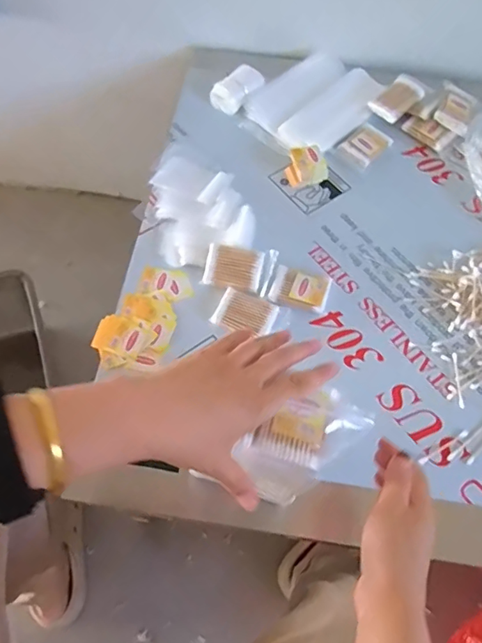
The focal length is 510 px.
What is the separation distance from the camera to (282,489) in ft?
1.533

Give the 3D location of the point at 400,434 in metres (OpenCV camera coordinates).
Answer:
(0.189, 0.134, 0.606)

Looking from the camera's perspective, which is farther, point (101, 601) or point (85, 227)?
point (85, 227)

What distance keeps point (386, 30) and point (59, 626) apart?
5.051 ft

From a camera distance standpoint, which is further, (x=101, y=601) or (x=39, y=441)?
(x=101, y=601)

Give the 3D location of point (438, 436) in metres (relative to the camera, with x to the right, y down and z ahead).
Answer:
(0.234, 0.136, 0.604)

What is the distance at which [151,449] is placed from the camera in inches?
13.24

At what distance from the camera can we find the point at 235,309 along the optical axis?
2.191ft

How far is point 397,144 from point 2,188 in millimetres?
997

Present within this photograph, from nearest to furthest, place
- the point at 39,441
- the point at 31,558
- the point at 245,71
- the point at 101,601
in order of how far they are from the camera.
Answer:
1. the point at 39,441
2. the point at 31,558
3. the point at 245,71
4. the point at 101,601

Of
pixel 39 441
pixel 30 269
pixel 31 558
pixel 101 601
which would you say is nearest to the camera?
pixel 39 441

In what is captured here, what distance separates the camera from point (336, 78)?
840mm

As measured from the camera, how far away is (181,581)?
3.035 ft

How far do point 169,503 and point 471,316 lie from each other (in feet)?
1.455

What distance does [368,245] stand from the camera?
0.725 metres

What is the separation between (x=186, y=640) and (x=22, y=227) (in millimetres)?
981

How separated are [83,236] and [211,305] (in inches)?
27.76

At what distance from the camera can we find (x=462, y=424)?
2.003ft

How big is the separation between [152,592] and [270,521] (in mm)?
435

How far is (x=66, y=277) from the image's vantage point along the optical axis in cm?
124.0

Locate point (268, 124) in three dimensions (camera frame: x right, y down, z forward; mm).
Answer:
(44, -313, 812)

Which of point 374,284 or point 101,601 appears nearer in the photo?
point 374,284

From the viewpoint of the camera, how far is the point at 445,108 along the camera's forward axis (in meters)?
0.799
